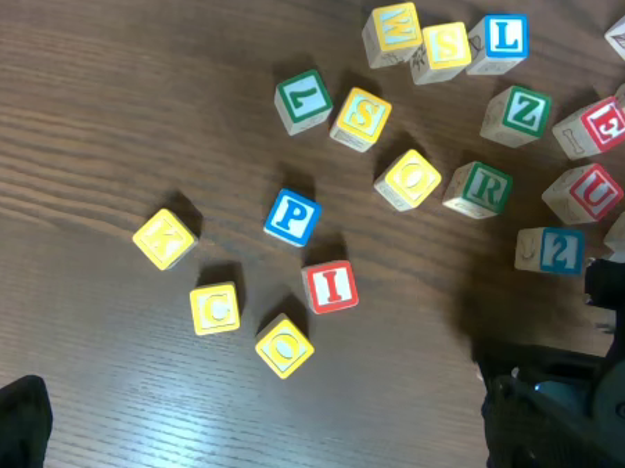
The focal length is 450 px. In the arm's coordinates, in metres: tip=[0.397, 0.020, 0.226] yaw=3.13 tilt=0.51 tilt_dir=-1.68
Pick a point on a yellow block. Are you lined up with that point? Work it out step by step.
Yellow block: pixel (212, 299)
Going straight down, the gripper lands at: (244, 307)
Error right in the picture ~ -0.021 m
Error up in the picture ~ 0.007 m
Picture right, in the arm's axes = (cos(yaw), sin(yaw)) = (cos(3.13), sin(3.13)) = (-1.000, 0.012)
Picture up, in the arm's axes = (-sin(yaw), cos(yaw)) = (-0.012, -1.000)
Move = error right * picture right + error up * picture up = -0.021 * (-1.000, 0.012) + 0.007 * (-0.012, -1.000) = (0.021, -0.007) m
Target = tip + move = (0.397, 0.020) + (0.021, -0.007) = (0.418, 0.013) m
Length of the move = sqrt(0.021**2 + (-0.007)**2) = 0.022 m
Lined up (within 0.02 m)? 0.022 >= 0.02, so no
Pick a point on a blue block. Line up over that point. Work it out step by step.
Blue block: pixel (295, 213)
Going straight down, the gripper lands at: (244, 307)
Error right in the picture ~ 0.033 m
Error up in the picture ~ 0.064 m
Picture right, in the arm's axes = (cos(yaw), sin(yaw)) = (cos(3.13), sin(3.13)) = (-1.000, 0.012)
Picture up, in the arm's axes = (-sin(yaw), cos(yaw)) = (-0.012, -1.000)
Move = error right * picture right + error up * picture up = 0.033 * (-1.000, 0.012) + 0.064 * (-0.012, -1.000) = (-0.034, -0.064) m
Target = tip + move = (0.397, 0.020) + (-0.034, -0.064) = (0.363, -0.044) m
Length of the move = sqrt((-0.034)**2 + (-0.064)**2) = 0.072 m
Lined up before moving (within 0.02 m)? 0.072 >= 0.02, so no
